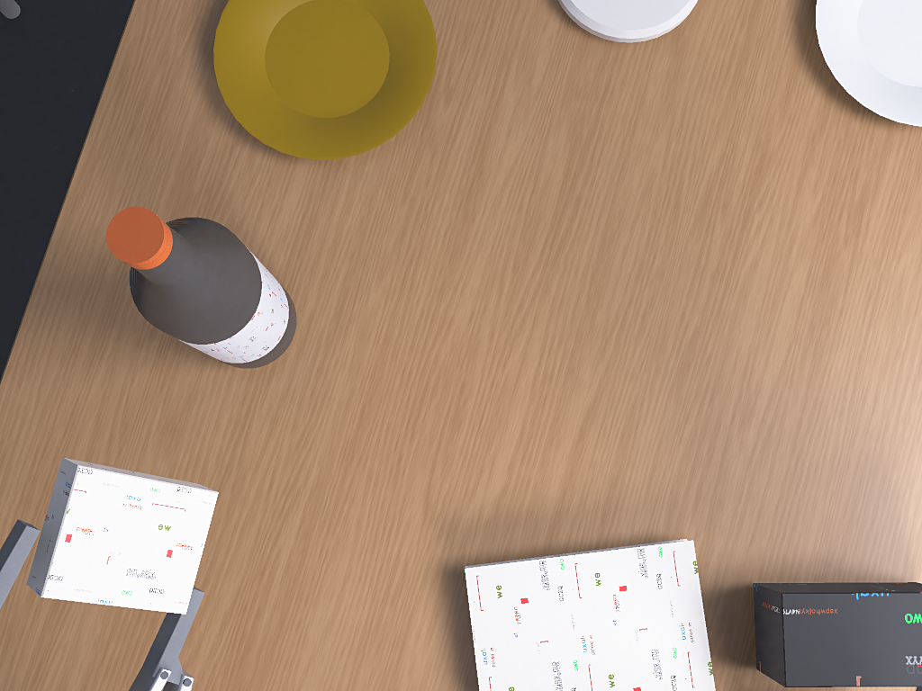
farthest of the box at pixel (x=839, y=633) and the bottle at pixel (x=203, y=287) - The box
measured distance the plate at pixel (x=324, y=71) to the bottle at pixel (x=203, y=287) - 0.31 m
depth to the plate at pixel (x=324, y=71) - 0.89 m
